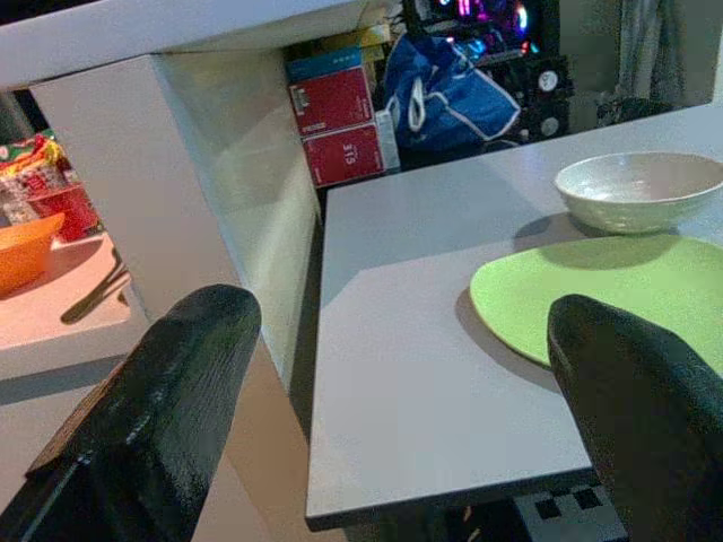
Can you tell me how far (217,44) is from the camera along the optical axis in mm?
387

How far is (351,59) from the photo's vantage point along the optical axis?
2.952 feet

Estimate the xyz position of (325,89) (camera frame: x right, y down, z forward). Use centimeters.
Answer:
(-7.8, -34.7, 89.1)

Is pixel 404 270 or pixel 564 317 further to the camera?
pixel 404 270

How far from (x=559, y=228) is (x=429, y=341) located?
245 mm

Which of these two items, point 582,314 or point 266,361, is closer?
point 582,314

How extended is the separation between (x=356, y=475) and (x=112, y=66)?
0.322 metres

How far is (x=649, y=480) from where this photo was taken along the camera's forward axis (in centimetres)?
7.0

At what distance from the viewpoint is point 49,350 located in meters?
0.442

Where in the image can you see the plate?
[611,298]

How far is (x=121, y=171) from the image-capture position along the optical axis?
346 mm

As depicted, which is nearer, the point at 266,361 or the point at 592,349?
the point at 592,349

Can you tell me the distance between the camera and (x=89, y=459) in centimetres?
5.5

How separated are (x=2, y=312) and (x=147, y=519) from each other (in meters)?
0.621

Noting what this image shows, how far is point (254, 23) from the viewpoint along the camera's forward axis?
0.317 meters

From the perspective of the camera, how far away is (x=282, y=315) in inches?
20.01

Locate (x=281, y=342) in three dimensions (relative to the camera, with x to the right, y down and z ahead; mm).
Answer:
(-88, 76, 481)

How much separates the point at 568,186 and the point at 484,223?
0.114 metres
